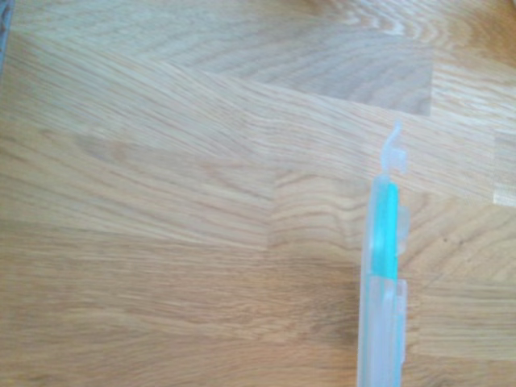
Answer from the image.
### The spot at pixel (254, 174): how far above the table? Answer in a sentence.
It's 0 mm up.

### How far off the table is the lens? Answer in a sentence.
The camera is at 274 mm.

